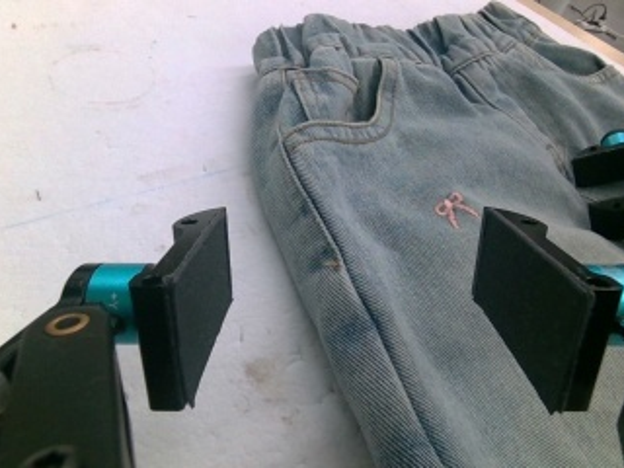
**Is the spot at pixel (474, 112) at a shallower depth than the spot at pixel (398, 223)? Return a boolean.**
false

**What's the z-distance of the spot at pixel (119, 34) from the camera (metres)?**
~0.25 m

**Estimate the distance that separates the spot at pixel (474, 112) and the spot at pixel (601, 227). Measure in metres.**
~0.09 m

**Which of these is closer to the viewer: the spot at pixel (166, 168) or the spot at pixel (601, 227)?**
the spot at pixel (166, 168)

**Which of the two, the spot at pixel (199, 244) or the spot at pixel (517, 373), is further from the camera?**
the spot at pixel (517, 373)

